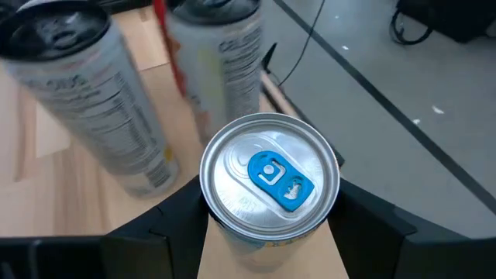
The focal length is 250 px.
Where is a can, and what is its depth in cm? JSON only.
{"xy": [66, 56], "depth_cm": 11.4}
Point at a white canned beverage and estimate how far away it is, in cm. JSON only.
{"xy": [214, 26], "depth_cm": 12.8}
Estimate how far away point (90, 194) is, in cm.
28.9
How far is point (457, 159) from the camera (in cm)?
127.8
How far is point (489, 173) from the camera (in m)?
1.226
